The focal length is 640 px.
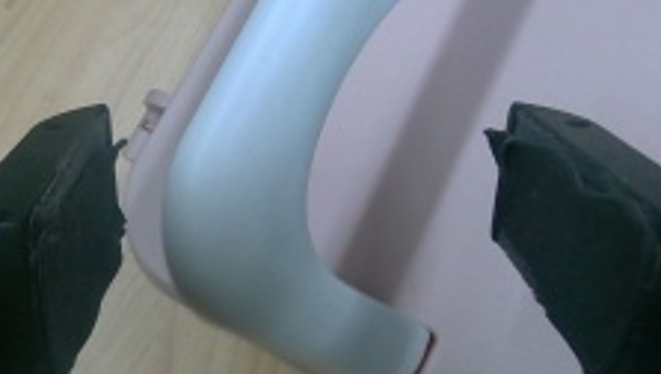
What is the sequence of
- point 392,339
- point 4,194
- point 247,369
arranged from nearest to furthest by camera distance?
point 4,194 → point 392,339 → point 247,369

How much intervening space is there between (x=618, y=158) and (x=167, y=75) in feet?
0.852

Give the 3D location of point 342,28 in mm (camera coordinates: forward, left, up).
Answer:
(96, -2, 24)

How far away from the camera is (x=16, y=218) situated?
0.229 feet

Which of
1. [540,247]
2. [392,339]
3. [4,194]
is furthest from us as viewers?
[392,339]

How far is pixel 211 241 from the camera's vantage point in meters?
0.093

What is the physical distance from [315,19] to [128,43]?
0.250 meters

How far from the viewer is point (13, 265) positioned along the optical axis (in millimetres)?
70

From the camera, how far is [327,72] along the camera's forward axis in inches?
3.81

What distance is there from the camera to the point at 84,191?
86 millimetres

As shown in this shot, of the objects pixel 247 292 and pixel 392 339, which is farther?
pixel 392 339

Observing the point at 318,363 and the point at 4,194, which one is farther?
the point at 318,363

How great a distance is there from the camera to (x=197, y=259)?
0.306 ft

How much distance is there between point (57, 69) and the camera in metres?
0.314

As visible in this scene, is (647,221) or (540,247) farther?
(540,247)

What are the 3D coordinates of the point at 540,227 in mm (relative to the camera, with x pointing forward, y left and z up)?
(98, -30, -6)

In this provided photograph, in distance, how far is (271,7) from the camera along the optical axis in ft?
0.310

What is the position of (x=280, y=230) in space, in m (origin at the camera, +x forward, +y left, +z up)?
(0.099, 0.008, -0.007)

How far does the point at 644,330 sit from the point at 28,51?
0.318 m

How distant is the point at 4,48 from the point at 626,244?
1.059 ft

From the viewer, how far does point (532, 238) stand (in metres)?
0.100

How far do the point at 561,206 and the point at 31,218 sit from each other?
70mm

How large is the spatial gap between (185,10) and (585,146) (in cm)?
26.8
